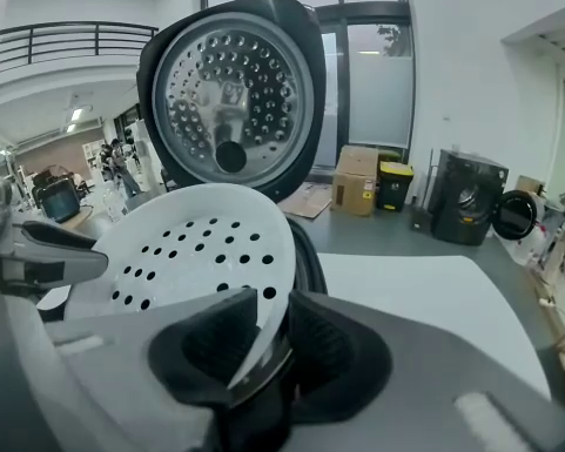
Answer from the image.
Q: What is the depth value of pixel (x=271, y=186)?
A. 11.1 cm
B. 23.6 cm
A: B.
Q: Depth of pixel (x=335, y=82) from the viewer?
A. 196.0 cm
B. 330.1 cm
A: A.
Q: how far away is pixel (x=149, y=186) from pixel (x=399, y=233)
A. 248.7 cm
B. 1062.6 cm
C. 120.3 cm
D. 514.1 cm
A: D.
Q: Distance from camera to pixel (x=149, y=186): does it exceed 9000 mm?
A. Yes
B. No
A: B.
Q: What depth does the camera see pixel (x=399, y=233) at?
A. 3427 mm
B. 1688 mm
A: B.
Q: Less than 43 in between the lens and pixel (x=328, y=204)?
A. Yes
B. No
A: B.
